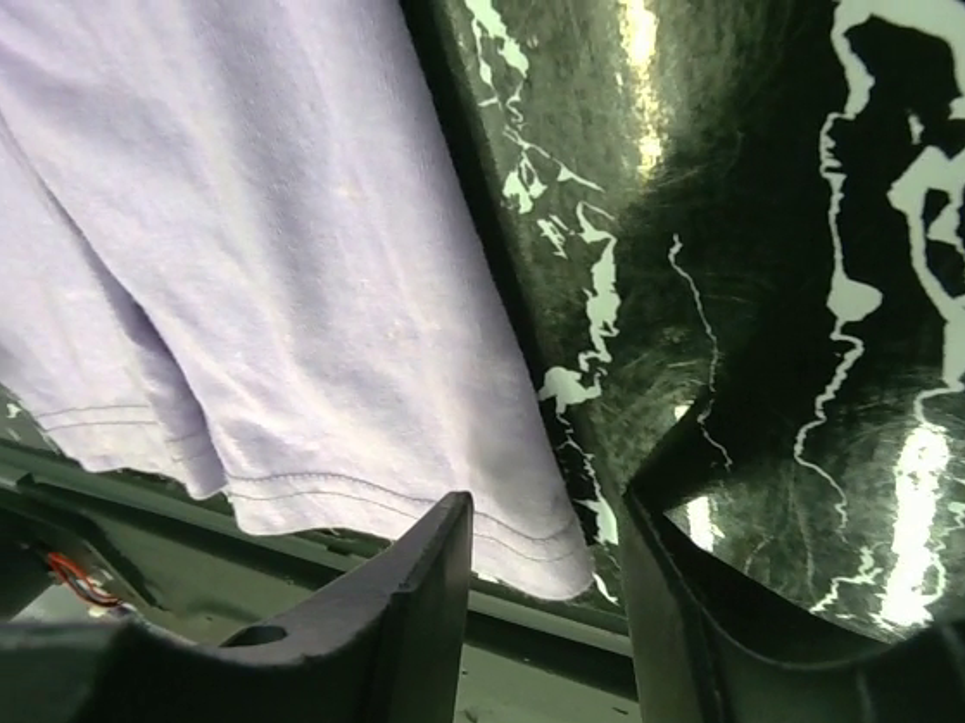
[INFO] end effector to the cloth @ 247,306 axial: 4 centimetres.
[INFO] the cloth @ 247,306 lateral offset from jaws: Left by 7 centimetres.
